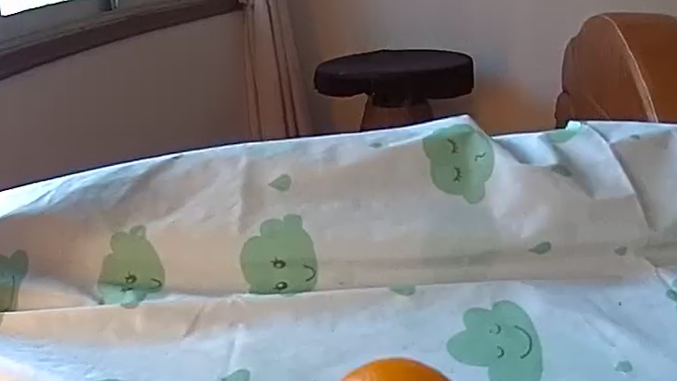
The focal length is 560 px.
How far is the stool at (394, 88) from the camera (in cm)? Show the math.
Actual size ≈ 55.4 cm
Edges: (321, 95), (475, 81)
Size in pixels = √((475 - 321)² + (95 - 81)²) = 155 px
Depth = focal length · actual size / size in pixels = 560 · 55.4 / 155 = 200.2 cm
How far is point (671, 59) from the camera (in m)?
1.140
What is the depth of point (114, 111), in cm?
144.9
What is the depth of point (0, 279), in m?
0.291
